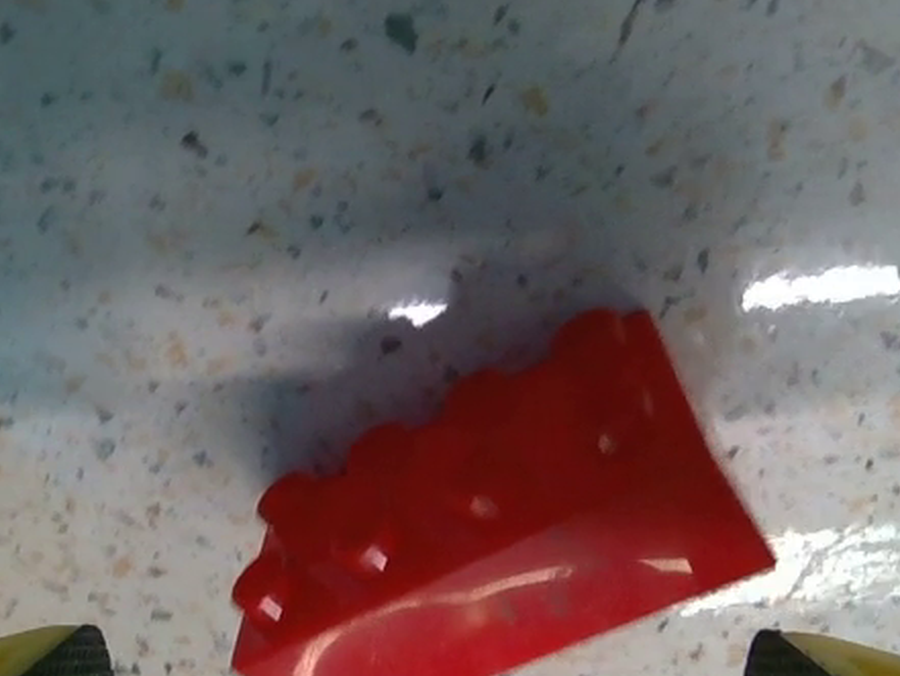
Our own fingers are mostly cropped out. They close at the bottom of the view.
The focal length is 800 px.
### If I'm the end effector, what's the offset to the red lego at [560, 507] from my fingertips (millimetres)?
right 14 mm, up 23 mm, forward 1 mm

